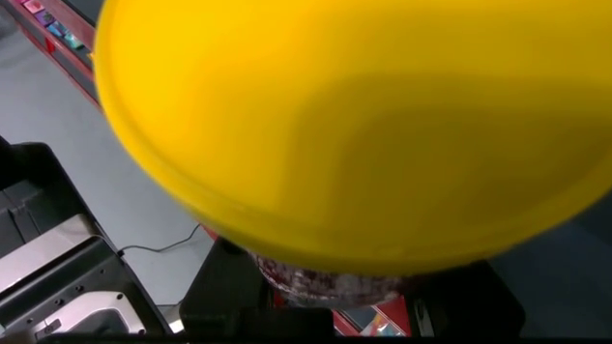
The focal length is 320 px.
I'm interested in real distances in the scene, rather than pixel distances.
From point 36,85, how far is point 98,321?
1960 mm

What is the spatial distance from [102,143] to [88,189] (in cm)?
24.7

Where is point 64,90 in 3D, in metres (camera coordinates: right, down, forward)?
(-1.320, -0.447, 1.735)

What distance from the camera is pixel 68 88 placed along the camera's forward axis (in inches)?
68.47

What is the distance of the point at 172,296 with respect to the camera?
3.848 feet

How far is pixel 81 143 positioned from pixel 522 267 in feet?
6.012

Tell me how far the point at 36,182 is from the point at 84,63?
783 millimetres

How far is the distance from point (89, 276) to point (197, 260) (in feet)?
2.698

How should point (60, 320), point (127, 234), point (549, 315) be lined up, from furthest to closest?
point (127, 234) → point (60, 320) → point (549, 315)

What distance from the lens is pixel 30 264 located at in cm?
43.4

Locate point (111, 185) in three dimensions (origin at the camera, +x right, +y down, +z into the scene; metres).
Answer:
(-0.876, 0.060, 1.433)

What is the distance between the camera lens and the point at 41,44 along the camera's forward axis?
1.836 m

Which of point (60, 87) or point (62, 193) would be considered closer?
point (62, 193)

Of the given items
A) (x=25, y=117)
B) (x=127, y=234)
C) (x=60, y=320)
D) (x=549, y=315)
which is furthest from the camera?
(x=25, y=117)

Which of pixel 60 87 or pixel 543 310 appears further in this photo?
pixel 60 87

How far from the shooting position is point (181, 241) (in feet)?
4.162

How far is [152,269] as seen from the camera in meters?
1.231

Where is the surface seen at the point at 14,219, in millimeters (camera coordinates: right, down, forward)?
(-433, 71, 472)

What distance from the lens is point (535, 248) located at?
26.6 cm

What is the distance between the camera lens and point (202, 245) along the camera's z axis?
125.5cm

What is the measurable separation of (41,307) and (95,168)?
4.096 ft

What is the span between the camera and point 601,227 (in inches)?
10.65

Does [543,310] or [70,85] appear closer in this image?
[543,310]
